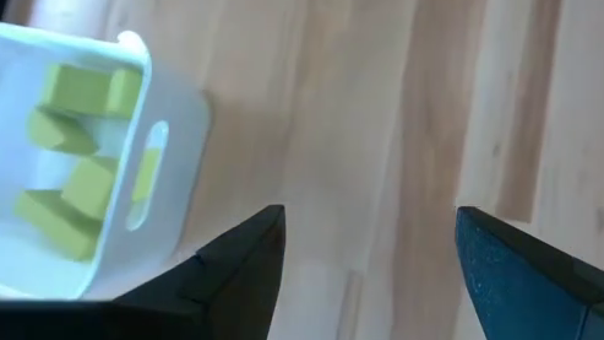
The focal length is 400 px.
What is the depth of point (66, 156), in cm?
28.3
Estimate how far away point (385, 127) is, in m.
0.252
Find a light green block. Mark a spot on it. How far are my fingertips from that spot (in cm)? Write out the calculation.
Where the fingertips would meet: pixel (377, 226), depth ≈ 11.0 cm
Light green block: pixel (91, 182), depth ≈ 24.1 cm
Ahead = object depth - fingertip depth = 24.1 - 11.0 = 13.1 cm
Right of the fingertips ≈ -16.3 cm
Down from the fingertips ≈ -0.4 cm
Straight-line distance = √(ahead² + right² + down²) = √(13.1² + (-16.3)² + (-0.4)²) = 20.9 cm
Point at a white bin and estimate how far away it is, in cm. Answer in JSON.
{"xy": [1, 258], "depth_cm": 22.5}
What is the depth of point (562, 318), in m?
0.066
